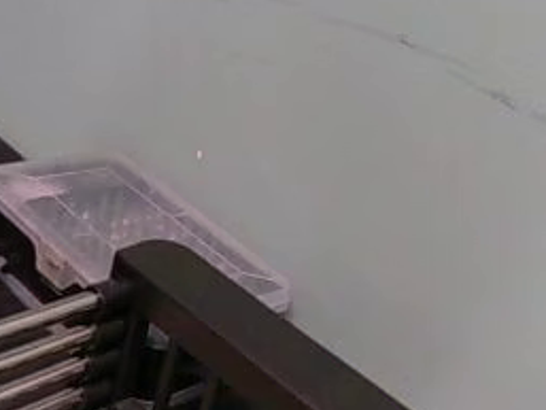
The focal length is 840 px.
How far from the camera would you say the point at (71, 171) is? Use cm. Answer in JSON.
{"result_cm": 46.1}
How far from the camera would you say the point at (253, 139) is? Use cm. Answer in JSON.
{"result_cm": 43.7}
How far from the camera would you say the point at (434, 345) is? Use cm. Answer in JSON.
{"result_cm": 37.5}
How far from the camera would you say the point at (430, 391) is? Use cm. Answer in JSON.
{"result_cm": 37.9}
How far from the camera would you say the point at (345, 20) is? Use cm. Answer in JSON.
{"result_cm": 38.5}
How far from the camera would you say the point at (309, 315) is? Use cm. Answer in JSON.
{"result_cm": 42.7}
